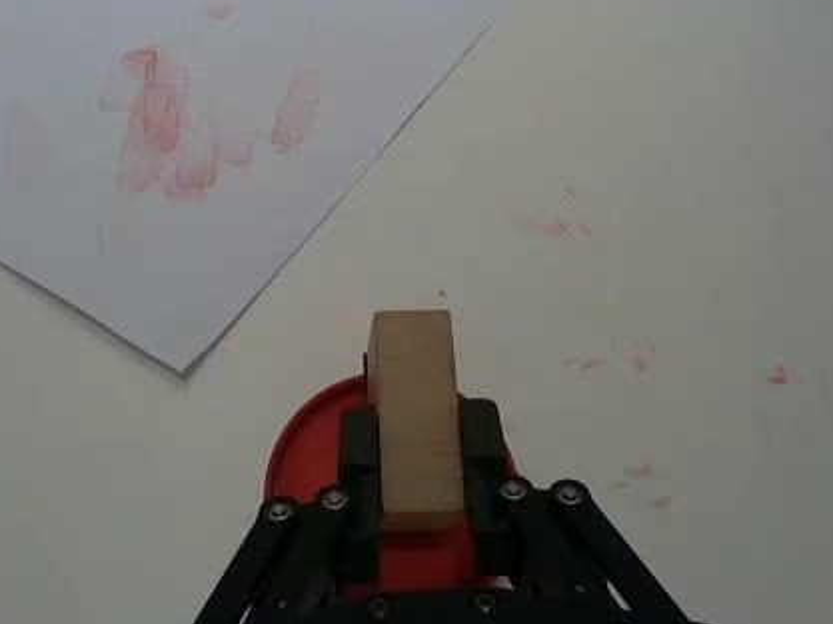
Q1. Could you tell me how long the stamp near x=416, y=413 is in the real world? Tell me briefly.
A1. close to 4.6 cm

Q2. the stamp near x=416, y=413, width
Tell me briefly.
A2. 1.7 cm

